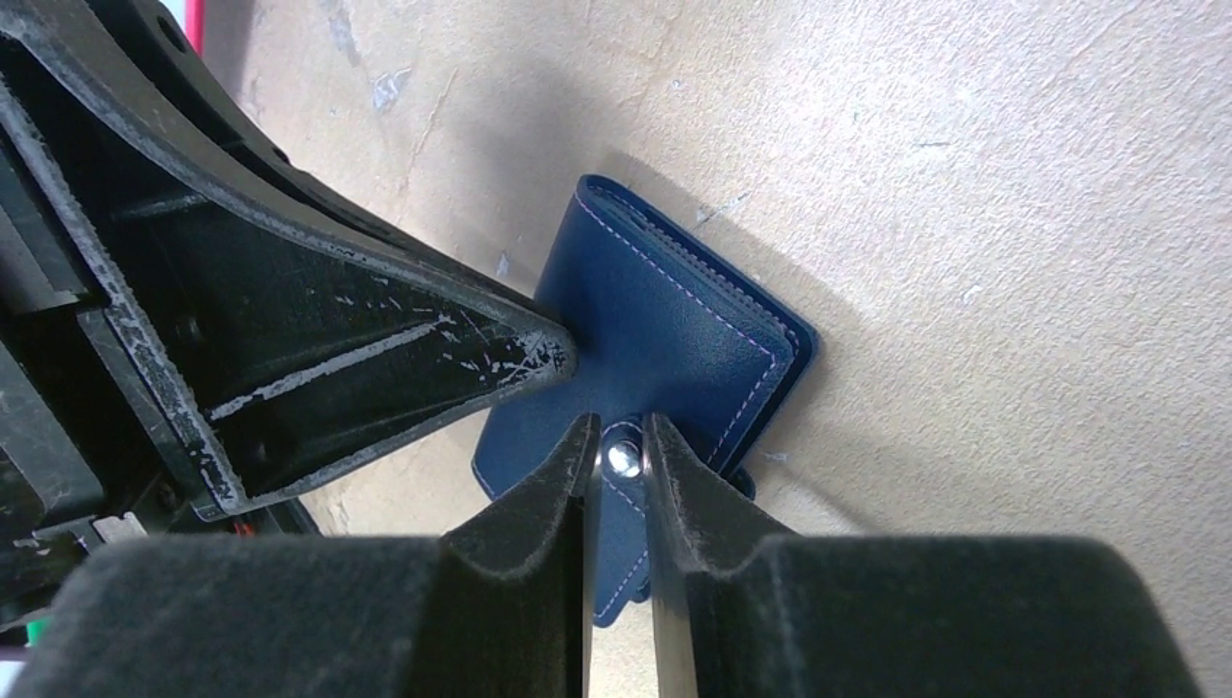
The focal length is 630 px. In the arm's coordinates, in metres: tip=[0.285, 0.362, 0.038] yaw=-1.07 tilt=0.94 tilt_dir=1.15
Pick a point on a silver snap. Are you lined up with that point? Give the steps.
Silver snap: pixel (622, 460)
Spot straight below the gripper: (685, 401)
Error right in the image ~ -0.004 m
Error up in the image ~ -0.011 m
Image right, in the arm's axes = (cos(yaw), sin(yaw)) = (cos(-1.07), sin(-1.07)) = (0.480, -0.877)
Image up, in the arm's axes = (-sin(yaw), cos(yaw)) = (0.877, 0.480)
Move = error right * image right + error up * image up = -0.004 * (0.480, -0.877) + (-0.011) * (0.877, 0.480) = (-0.012, -0.002) m
Goal = tip + move = (0.285, 0.362) + (-0.012, -0.002) = (0.273, 0.360) m
Length of the move = sqrt((-0.012)**2 + (-0.002)**2) = 0.012 m
Lined up (within 0.02 m)? 0.012 < 0.02, so yes
